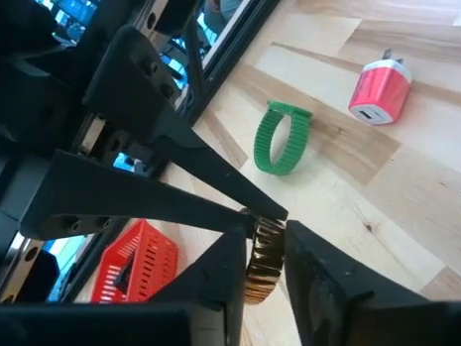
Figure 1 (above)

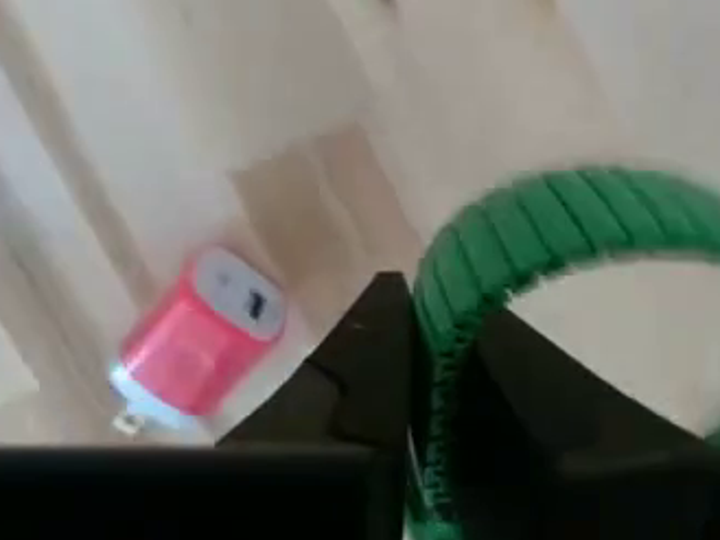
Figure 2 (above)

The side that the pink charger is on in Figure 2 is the left.
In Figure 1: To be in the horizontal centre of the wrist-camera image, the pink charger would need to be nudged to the left.
